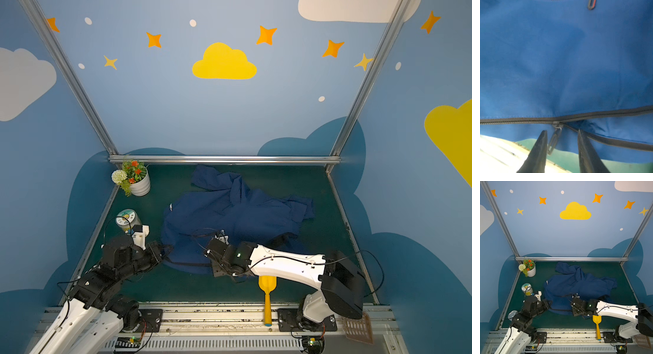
(1) Figure out whether the spot at pixel (541, 50) or the spot at pixel (572, 154) is nearer the camera. Reply in plain English.
Solution: the spot at pixel (541, 50)
(2) How far off is the spot at pixel (580, 25) from whoever took this picture? Round it. Reply in plain English.
Solution: Somewhere near 5 inches.
(3) Does the camera see the spot at pixel (531, 147) from a shorter distance than the spot at pixel (652, 64)?
Solution: no
(4) What distance is the spot at pixel (532, 74) from the camera at? Round it. Reply in plain English.
Solution: I'd estimate 5 inches.
(5) distance from camera to the spot at pixel (579, 20)? Round it. Reply in plain English.
Solution: Approximately 5 inches.
(6) need distance the spot at pixel (579, 20) to the spot at pixel (572, 154)
Round it. Reply in plain English.
Solution: ~8 inches
